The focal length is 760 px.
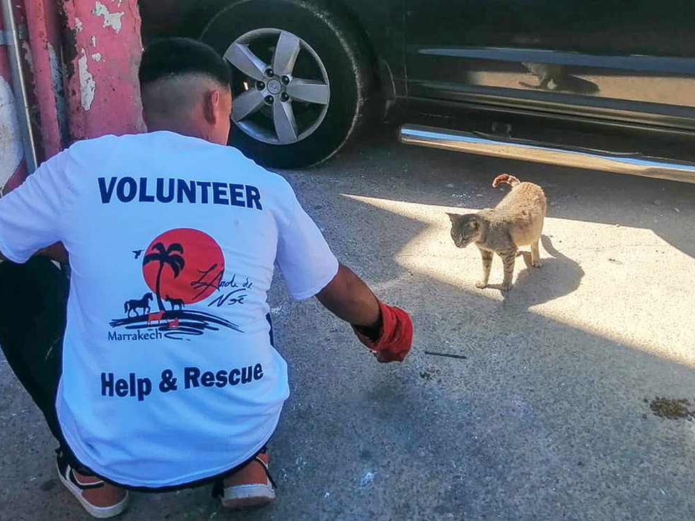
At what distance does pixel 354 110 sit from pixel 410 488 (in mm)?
2547

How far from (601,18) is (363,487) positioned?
264 centimetres

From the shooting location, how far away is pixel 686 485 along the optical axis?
7.46ft

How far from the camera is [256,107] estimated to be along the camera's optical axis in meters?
4.42

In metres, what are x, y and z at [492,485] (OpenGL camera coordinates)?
(0.43, -0.66, -2.26)

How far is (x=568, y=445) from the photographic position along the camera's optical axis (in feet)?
7.95

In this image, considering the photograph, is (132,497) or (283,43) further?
(283,43)

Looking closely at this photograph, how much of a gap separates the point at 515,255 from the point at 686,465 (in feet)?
4.06

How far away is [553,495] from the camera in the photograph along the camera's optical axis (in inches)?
87.7

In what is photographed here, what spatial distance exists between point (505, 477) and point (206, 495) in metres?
0.88

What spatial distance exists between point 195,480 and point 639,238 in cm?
274

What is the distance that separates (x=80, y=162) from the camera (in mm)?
1729

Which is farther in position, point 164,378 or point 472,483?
point 472,483

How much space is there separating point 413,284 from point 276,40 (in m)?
1.88

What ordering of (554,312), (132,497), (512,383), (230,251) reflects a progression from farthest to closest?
(554,312) → (512,383) → (132,497) → (230,251)

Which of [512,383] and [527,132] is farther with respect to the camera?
[527,132]

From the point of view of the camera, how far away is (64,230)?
68.6 inches

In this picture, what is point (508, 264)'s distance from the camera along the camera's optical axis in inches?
132

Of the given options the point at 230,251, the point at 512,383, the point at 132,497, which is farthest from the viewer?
the point at 512,383

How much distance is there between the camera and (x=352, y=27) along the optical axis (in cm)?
427

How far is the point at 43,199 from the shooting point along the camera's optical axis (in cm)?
175

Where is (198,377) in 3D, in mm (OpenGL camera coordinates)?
(-354, -277, -1802)

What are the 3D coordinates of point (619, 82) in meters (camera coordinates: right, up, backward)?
(1.35, 0.88, -3.83)
